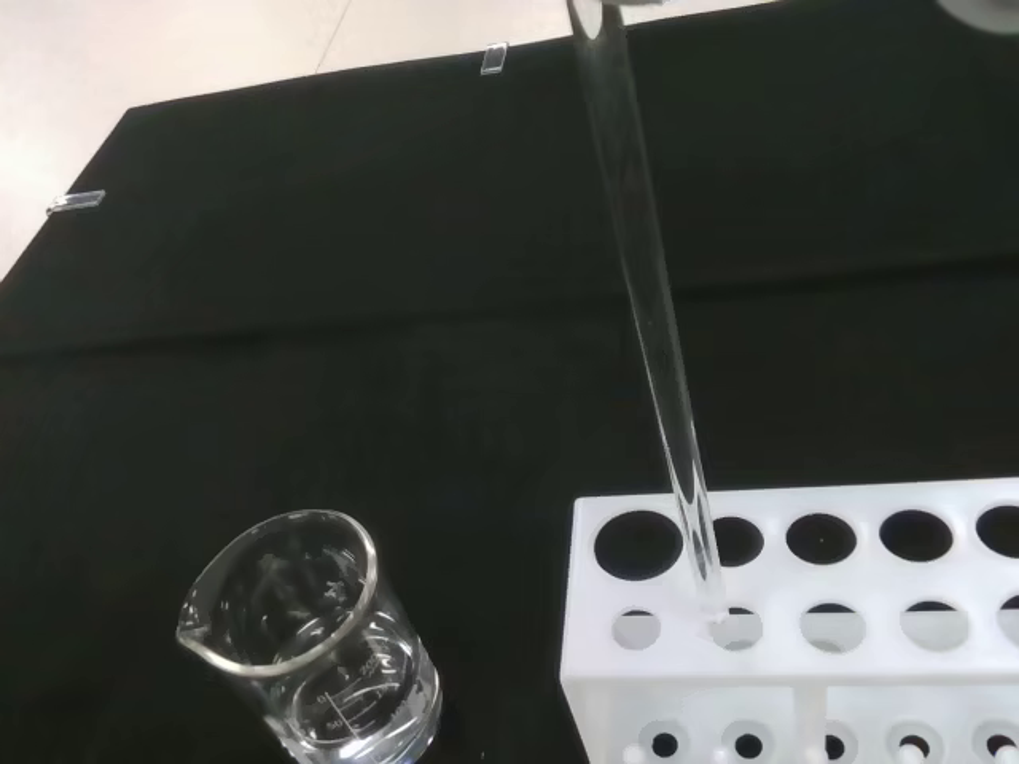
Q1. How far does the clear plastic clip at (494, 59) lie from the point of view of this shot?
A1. 81.2cm

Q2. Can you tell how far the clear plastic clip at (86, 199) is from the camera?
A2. 79.7cm

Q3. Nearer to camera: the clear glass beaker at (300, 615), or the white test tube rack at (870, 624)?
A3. The white test tube rack

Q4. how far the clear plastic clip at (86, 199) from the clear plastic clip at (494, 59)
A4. 35.2cm

